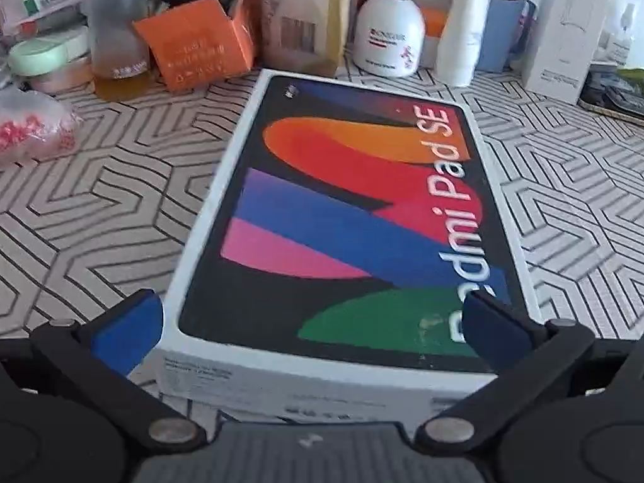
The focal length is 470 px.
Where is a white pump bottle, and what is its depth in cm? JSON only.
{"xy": [391, 25], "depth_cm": 46.5}
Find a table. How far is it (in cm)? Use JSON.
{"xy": [618, 236], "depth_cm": 32.2}
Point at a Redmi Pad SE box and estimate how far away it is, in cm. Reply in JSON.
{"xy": [353, 230], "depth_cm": 23.8}
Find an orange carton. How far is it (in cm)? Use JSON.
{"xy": [199, 50], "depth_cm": 39.7}
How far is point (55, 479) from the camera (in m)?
0.04
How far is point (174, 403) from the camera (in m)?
0.19
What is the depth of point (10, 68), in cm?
37.7
